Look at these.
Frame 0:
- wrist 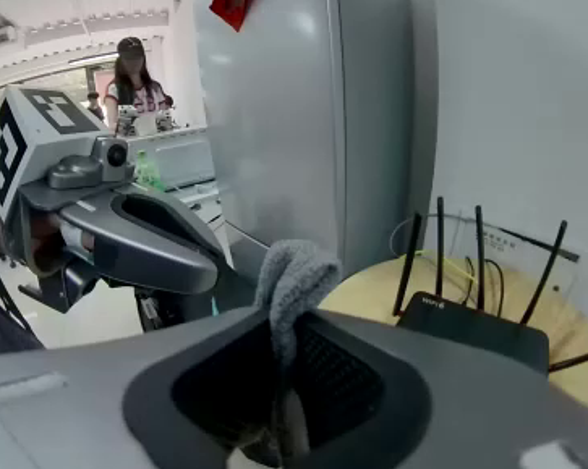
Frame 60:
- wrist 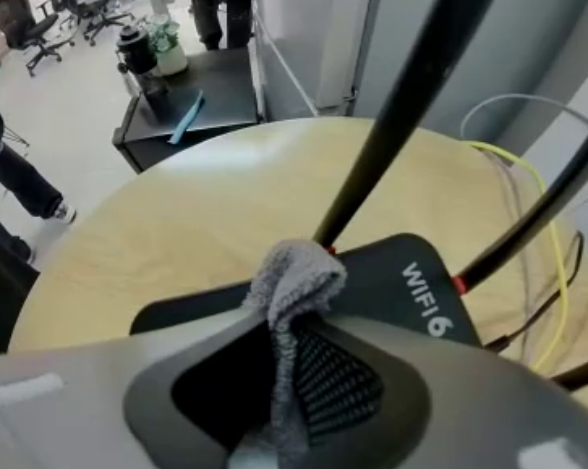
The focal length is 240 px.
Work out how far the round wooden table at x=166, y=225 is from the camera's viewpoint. 17.8 cm
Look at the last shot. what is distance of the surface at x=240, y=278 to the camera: 16.7 cm
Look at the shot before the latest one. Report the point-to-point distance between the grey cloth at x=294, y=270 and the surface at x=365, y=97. 52.1 cm
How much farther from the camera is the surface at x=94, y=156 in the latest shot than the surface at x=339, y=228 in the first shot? 62.0 cm
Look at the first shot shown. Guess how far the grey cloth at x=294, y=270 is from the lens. 10.6 cm
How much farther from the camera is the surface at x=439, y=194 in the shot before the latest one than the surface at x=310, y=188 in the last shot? 41.7 cm
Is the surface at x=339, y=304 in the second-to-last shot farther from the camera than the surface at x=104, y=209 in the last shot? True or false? true
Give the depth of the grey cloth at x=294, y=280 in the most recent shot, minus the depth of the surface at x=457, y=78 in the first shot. -34.2 cm
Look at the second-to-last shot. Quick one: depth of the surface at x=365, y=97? 48.5 cm
